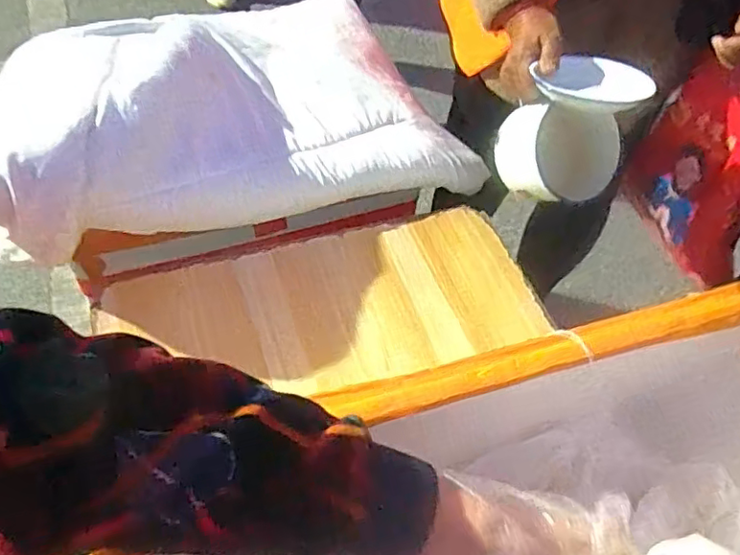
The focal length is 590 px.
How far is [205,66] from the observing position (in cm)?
80.2

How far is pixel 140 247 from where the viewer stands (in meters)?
0.851

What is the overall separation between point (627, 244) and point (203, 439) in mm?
987

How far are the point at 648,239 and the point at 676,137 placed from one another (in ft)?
0.641

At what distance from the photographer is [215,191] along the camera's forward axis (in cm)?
76.5

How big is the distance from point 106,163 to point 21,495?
508mm

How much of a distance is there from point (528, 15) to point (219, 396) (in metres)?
0.632

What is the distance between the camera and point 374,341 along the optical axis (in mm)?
760

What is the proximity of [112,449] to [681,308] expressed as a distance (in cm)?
45.9

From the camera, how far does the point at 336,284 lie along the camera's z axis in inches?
32.07

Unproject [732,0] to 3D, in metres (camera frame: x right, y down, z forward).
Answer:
(0.478, -0.366, 0.777)

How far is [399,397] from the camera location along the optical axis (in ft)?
1.392

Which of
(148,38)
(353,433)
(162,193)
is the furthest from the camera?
(148,38)

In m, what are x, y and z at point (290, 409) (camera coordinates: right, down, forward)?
(-0.047, 0.077, 0.344)

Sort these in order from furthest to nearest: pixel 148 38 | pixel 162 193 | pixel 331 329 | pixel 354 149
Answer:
pixel 148 38 → pixel 354 149 → pixel 331 329 → pixel 162 193

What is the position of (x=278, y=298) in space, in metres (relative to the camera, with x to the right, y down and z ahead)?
(-0.126, 0.029, 0.803)

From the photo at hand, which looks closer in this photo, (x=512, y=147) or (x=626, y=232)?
(x=512, y=147)

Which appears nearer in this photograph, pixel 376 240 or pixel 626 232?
pixel 376 240

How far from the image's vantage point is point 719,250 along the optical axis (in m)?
0.942

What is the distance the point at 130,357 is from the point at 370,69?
79.1 cm

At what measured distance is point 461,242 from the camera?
2.882 feet

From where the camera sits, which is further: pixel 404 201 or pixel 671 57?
pixel 404 201

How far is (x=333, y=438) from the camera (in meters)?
0.336
